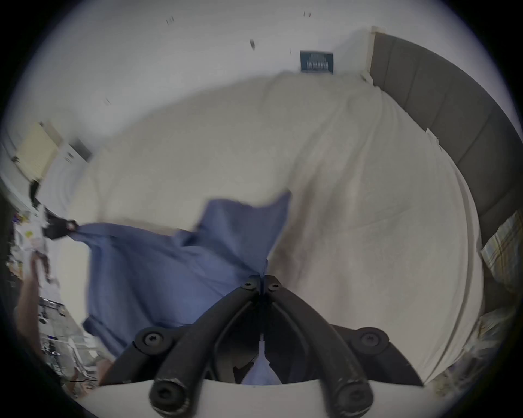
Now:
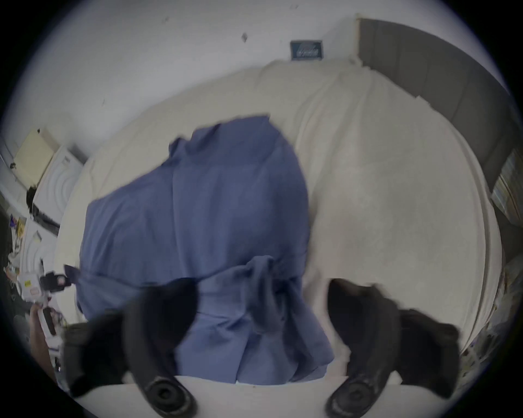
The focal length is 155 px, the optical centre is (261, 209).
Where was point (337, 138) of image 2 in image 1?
[334, 195]
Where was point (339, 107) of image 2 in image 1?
[343, 149]
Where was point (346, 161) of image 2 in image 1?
[338, 222]
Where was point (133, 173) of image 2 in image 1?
[139, 197]
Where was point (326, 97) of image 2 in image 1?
[332, 135]
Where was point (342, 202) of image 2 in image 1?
[325, 265]
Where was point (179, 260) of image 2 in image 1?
[189, 295]
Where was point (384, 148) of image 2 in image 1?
[378, 206]
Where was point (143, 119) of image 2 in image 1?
[147, 126]
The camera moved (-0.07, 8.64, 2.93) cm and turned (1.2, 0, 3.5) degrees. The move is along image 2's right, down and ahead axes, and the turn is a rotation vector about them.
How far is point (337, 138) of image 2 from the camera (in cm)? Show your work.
Same point in image 1: (334, 195)
Lens distortion: too large to triangulate
Depth by eye ≈ 21.2 cm
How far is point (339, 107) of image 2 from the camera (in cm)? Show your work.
Same point in image 1: (343, 149)
Lens distortion: too large to triangulate
Depth by eye ≈ 25.2 cm
